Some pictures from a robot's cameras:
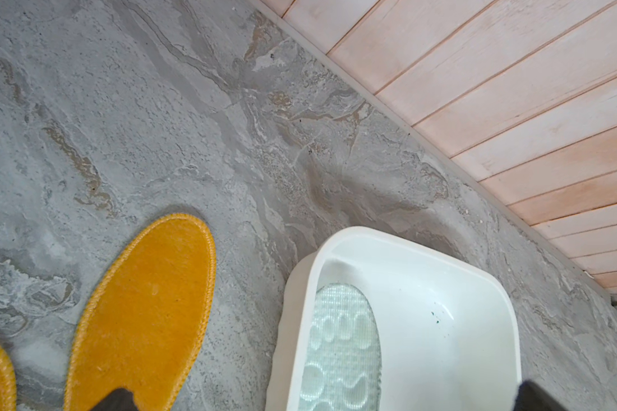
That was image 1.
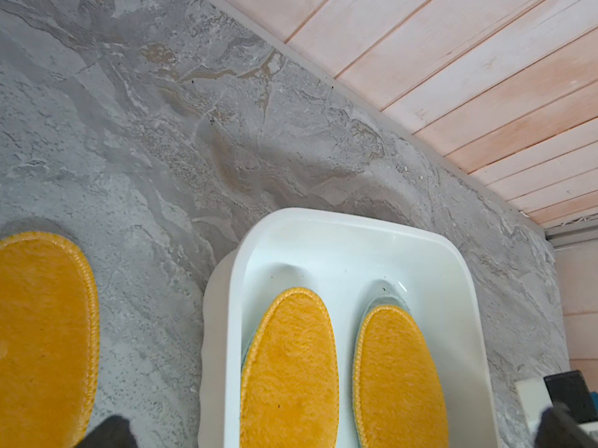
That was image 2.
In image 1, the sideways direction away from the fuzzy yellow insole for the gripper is right.
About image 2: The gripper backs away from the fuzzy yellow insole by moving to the left.
